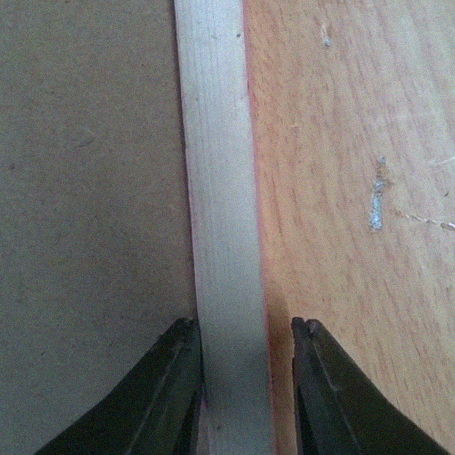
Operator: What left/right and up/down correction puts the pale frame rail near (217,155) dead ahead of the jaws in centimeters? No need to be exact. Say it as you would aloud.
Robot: Left one centimetre, up four centimetres.
